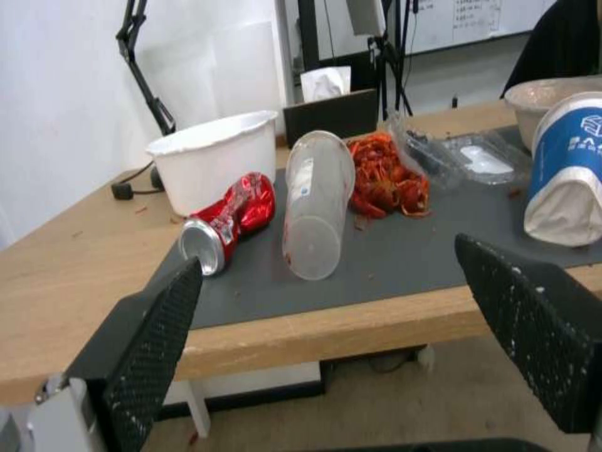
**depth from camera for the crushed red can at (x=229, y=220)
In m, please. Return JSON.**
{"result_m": 0.353}

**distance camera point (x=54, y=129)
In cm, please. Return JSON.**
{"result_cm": 84.2}

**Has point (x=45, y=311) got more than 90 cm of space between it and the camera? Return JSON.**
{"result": false}

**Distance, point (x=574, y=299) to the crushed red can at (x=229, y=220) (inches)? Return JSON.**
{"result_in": 12.4}

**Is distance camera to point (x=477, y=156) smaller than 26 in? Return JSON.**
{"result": true}

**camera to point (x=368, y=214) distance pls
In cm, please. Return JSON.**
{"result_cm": 40.0}

